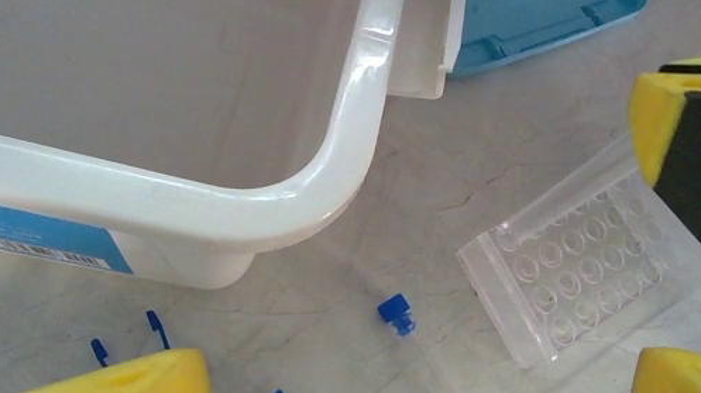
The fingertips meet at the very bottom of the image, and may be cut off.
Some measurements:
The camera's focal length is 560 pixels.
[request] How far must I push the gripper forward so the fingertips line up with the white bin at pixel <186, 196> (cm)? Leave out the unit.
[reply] 3.9
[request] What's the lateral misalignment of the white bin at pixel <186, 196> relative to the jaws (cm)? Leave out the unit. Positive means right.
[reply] -5.1
